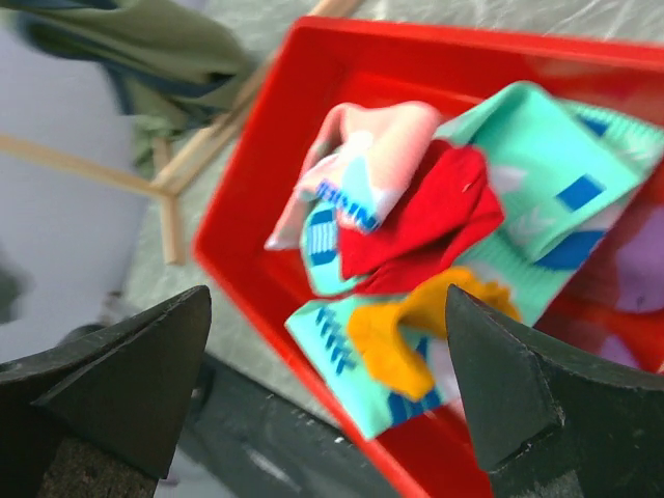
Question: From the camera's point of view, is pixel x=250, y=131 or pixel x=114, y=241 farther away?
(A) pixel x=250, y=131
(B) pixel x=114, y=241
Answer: (B) pixel x=114, y=241

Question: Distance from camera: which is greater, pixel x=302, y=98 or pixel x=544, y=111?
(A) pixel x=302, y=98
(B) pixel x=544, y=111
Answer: (A) pixel x=302, y=98

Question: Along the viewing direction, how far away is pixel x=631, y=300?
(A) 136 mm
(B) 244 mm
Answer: (B) 244 mm

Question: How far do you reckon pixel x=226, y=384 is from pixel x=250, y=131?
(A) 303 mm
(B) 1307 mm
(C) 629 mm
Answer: (A) 303 mm

